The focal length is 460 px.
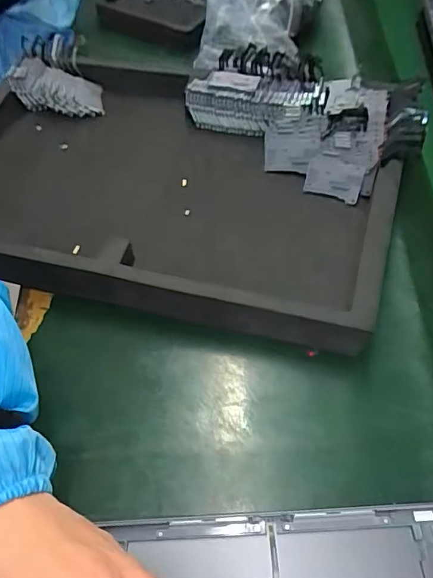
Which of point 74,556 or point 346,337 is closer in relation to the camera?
point 74,556

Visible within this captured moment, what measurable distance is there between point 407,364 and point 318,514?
15.0cm

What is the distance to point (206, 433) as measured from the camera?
33.4cm

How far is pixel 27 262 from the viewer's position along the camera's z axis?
0.40 metres

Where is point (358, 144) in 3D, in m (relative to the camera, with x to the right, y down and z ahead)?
(0.125, -0.120, 0.472)

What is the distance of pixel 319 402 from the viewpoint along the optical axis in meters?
0.35

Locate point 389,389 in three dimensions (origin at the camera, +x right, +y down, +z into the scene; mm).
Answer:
(130, 80, 352)

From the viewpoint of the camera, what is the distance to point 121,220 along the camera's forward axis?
0.46 meters

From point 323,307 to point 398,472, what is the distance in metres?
0.13

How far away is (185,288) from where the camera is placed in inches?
14.64

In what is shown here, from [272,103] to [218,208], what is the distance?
13.0 cm

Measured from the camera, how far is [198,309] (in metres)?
0.38

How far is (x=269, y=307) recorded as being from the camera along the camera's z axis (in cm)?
36.0

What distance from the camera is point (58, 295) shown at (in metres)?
0.42

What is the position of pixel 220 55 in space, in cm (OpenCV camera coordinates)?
(0.0, -23.5, 57.2)

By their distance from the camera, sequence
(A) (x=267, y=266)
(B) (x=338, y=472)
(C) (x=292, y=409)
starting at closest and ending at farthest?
(B) (x=338, y=472), (C) (x=292, y=409), (A) (x=267, y=266)

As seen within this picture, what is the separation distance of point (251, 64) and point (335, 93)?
99mm

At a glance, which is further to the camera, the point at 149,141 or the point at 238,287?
the point at 149,141

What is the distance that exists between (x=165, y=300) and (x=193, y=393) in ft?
0.27

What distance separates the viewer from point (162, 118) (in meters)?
0.55

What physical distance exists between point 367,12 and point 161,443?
1.952 ft

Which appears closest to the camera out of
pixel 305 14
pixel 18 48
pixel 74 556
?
pixel 74 556

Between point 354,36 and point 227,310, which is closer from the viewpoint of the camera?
point 227,310
